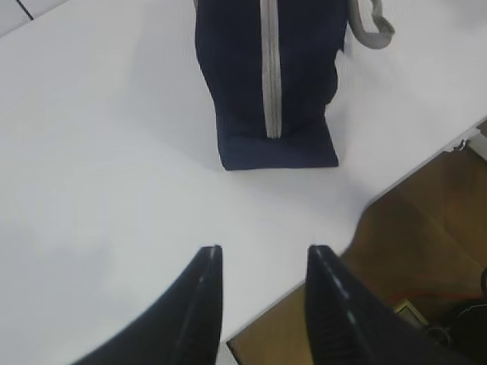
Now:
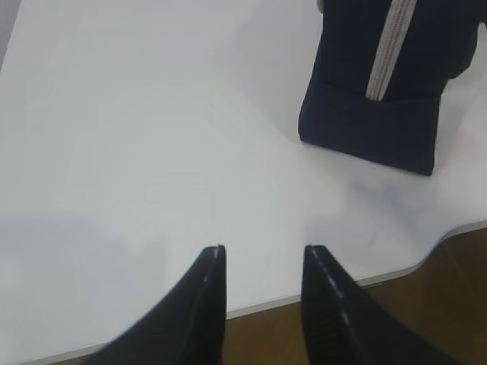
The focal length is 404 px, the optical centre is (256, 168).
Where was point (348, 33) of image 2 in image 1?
[233, 94]
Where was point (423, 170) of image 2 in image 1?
[331, 164]
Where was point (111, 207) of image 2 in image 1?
[88, 294]
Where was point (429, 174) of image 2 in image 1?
[337, 165]
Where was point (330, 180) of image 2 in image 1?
[262, 197]
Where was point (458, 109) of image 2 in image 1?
[341, 93]
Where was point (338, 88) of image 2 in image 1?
[241, 130]
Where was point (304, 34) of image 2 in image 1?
[189, 58]
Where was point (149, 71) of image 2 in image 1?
[61, 147]
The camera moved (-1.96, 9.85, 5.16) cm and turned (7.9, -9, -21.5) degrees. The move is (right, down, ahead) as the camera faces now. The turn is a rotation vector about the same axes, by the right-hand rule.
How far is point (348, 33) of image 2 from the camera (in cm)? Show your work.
Same point in image 1: (233, 94)
Lens distortion: small
With the camera's turn undone = (233, 94) rotated by (-7.9, 9, 21.5) degrees = (313, 158)
Shift in y = 158 - 33 = 125 px
Pixels from centre = 158 - 168 = -10 px
Depth = (focal length × move down - pixels from centre × move ahead) / shift = (404 × 9.85 - (-10) × 5.16) / 125 = (3979.4 - (-51.6)) / 125 = 4031 / 125 = 32.2 cm
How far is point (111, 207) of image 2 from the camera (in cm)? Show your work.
Same point in image 1: (88, 294)
Lens distortion: small
With the camera's turn undone = (88, 294) rotated by (-7.9, 9, 21.5) degrees = (109, 288)
Shift in y = 288 - 207 = 81 px
Pixels from centre = 288 - 168 = 120 px
Depth = (focal length × move down - pixels from centre × move ahead) / shift = (404 × 9.85 - 120 × 5.16) / 81 = (3979.4 - 619.2) / 81 = 3360.2 / 81 = 41.5 cm
